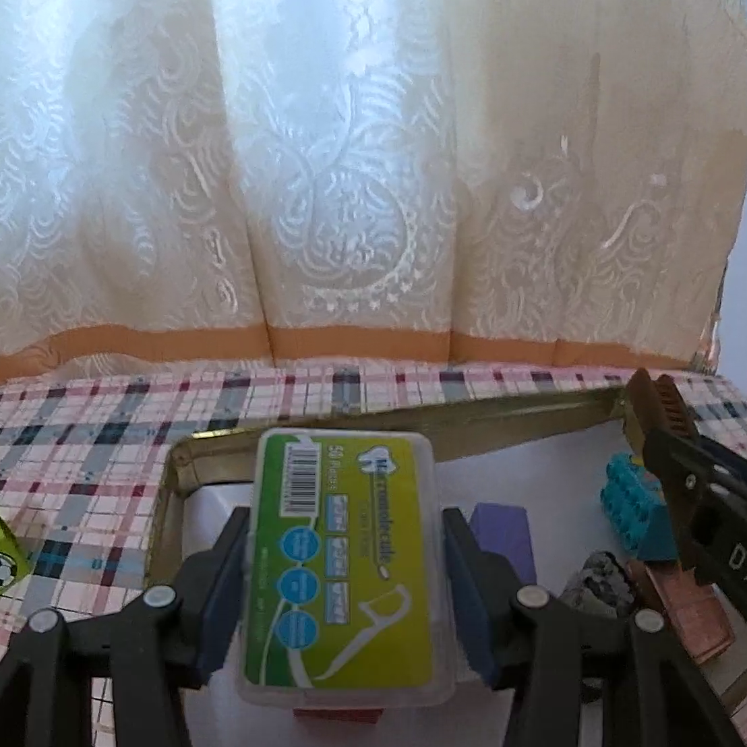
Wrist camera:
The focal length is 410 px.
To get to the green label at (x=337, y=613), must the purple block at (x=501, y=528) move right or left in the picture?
left
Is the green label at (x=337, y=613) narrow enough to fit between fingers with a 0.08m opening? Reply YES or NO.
YES
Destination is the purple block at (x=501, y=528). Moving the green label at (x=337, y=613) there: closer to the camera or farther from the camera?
farther
